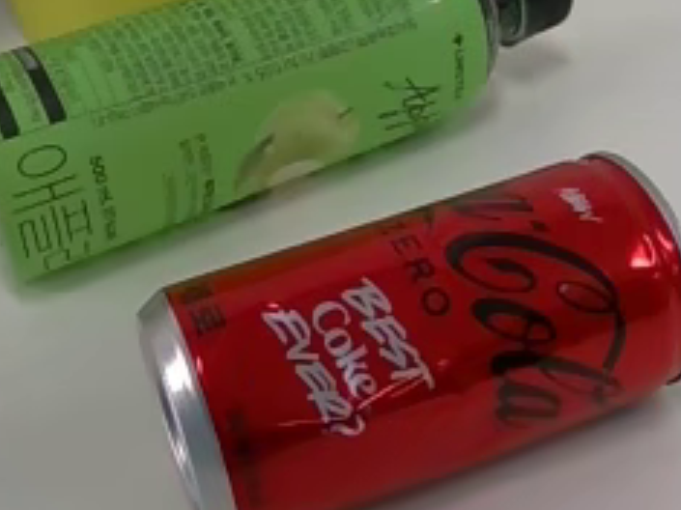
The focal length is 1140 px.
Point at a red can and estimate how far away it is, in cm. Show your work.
Pixel: (279, 395)
Edges: (388, 221), (470, 466)
Apparent span = √((470 − 388)² + (466 − 221)²) = 258 px
Real span ≈ 5.0 cm
Distance from the camera = focal length × real span / apparent span = 1140 × 5.0 / 258 = 22.1 cm
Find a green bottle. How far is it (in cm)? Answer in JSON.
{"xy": [53, 157], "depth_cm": 30.2}
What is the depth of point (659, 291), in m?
0.220
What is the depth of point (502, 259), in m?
0.218
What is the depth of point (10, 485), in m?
0.256
